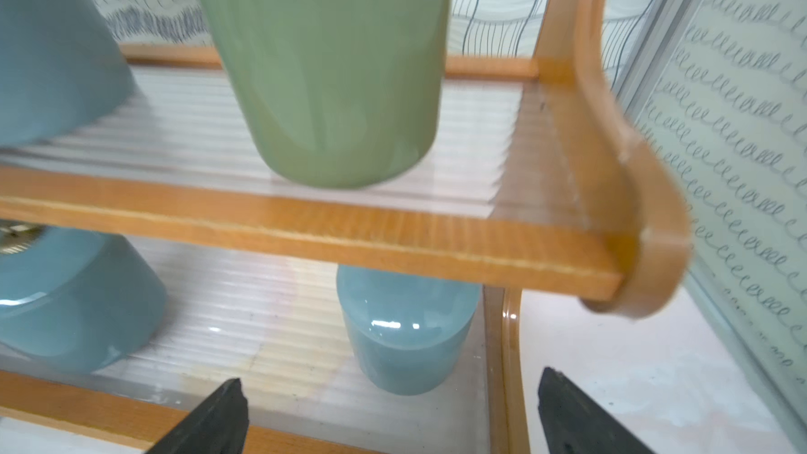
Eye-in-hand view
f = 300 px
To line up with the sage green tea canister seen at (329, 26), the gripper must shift left.
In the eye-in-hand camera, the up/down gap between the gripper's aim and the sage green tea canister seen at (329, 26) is 9.4 centimeters up.
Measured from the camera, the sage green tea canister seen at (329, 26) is 7.1 centimeters away.
